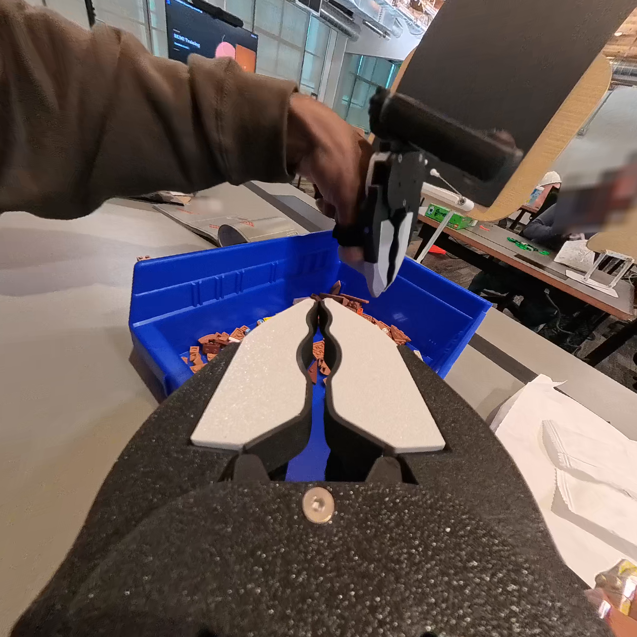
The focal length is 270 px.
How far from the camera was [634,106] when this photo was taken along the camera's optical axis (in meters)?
4.06

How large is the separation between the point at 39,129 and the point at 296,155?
0.19 metres

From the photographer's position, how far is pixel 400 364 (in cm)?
8.8

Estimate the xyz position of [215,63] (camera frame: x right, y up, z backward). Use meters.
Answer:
(-0.083, 0.205, -0.215)

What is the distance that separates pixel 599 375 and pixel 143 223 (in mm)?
804

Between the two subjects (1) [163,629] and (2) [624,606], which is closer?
(1) [163,629]

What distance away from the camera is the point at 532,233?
1.88 m

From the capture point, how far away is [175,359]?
20.4 cm

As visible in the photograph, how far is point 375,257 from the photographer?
26.5 centimetres

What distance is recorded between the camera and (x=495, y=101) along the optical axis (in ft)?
1.41

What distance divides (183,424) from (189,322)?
0.21 meters

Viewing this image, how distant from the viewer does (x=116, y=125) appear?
207mm

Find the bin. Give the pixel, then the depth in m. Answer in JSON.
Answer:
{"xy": [224, 286], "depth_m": 0.267}

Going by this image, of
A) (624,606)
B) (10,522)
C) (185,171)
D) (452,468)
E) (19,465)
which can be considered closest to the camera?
(452,468)

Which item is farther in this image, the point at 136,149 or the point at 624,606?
the point at 136,149

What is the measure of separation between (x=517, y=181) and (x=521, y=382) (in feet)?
1.02

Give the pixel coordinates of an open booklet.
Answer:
(241, 221)

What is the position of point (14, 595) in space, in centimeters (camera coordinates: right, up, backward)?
(-15.2, -13.9, -13.4)

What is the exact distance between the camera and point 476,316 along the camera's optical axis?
1.017ft
